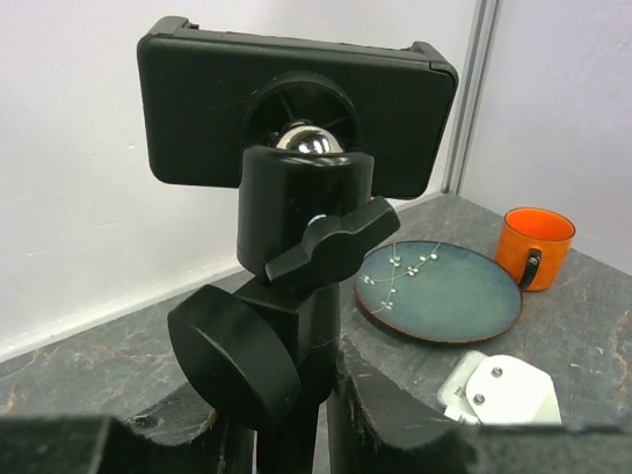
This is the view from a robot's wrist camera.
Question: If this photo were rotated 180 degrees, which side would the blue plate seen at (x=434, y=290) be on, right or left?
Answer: left

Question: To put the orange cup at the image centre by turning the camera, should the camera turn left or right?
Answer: right

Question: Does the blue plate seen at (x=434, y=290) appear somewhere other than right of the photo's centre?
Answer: no

